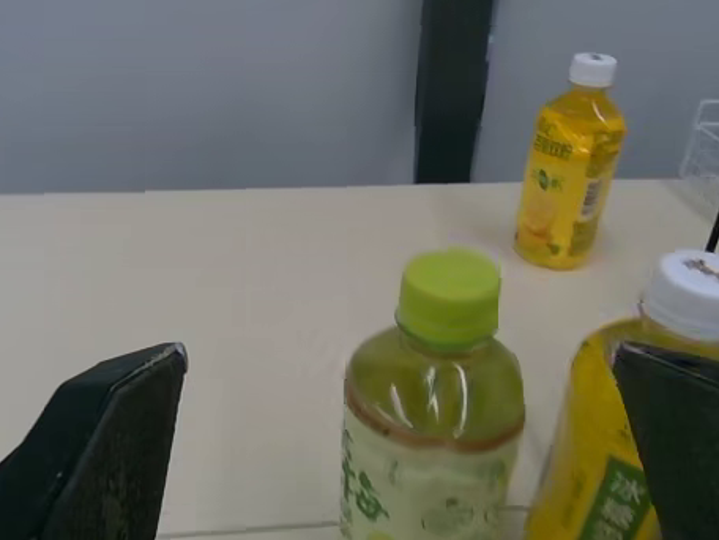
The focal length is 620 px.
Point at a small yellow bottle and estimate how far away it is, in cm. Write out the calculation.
Position in the image: (566, 161)
Endpoints: (547, 268), (598, 54)
Span in pixels = √((598 - 547)² + (268 - 54)²) = 220 px
Actual span ≈ 15.9 cm
Distance from the camera = focal length × actual span / span in pixels = 620 × 15.9 / 220 = 44.8 cm
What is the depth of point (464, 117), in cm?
74.4
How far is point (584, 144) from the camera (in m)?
0.44
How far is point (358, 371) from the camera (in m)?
0.21
